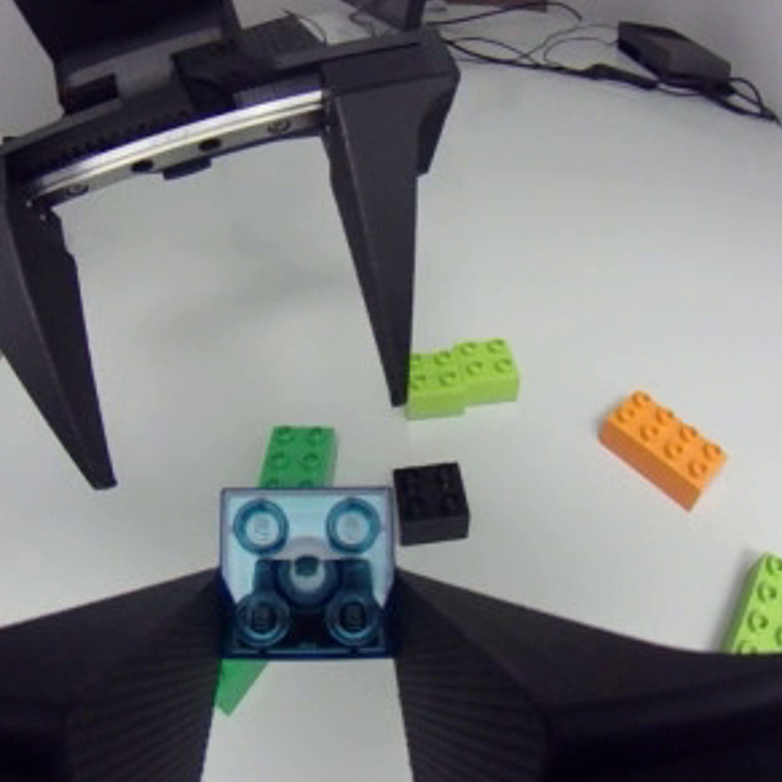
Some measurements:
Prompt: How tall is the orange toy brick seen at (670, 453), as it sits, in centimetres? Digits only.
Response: 2.3

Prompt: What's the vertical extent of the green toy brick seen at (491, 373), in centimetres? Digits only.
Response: 2.3

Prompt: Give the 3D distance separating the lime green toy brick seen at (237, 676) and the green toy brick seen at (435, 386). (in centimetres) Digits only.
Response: 17.6

